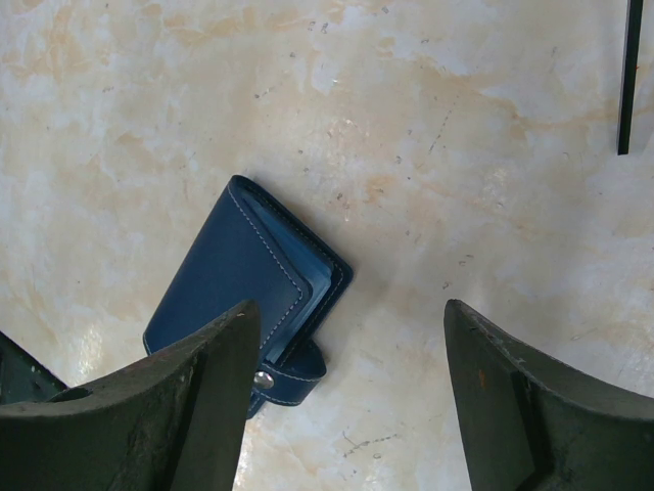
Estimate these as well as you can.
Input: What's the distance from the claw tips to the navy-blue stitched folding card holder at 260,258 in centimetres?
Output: 5.9 cm
